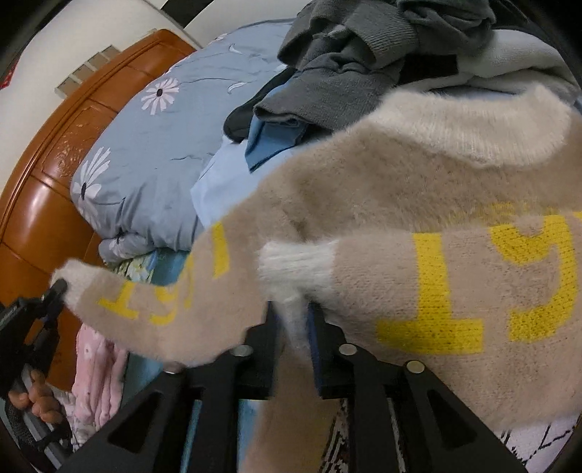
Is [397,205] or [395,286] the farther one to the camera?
[397,205]

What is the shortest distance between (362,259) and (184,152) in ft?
1.16

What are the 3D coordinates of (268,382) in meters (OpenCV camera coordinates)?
(-0.007, 0.041, 0.059)

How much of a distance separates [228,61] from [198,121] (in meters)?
0.29

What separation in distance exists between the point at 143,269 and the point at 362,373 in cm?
41.0

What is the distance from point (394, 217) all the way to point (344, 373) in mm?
80

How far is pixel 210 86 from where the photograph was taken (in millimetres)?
426

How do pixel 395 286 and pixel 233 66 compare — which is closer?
pixel 395 286

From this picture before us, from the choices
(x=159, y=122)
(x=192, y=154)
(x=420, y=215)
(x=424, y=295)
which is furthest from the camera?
(x=159, y=122)

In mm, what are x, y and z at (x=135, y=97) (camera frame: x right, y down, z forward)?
(-457, -444, 419)

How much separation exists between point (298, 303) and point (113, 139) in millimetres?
591

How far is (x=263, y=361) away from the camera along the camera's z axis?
6.8 cm

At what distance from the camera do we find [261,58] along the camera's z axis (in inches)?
17.43

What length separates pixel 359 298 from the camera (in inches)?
3.48

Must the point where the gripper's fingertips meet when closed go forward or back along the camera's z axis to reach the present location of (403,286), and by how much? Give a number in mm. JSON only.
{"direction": "back", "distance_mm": 49}

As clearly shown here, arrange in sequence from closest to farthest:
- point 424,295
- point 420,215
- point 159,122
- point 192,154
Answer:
point 424,295 → point 420,215 → point 192,154 → point 159,122

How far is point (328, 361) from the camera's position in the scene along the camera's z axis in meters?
0.07

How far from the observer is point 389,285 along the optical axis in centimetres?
8.3

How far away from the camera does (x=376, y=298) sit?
8.5 cm

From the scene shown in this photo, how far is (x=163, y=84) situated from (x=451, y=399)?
0.76m

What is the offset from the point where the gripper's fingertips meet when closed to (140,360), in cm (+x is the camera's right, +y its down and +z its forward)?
(-22.4, 13.1, 11.5)

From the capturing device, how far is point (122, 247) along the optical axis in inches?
15.27

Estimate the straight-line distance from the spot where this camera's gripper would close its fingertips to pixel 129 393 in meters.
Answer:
0.35

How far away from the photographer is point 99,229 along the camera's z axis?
37.7cm

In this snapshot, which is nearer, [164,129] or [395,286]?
[395,286]

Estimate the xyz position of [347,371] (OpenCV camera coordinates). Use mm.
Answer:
(18, 39, 61)

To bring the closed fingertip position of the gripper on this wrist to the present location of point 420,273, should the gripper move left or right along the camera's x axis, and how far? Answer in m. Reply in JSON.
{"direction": "right", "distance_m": 0.052}
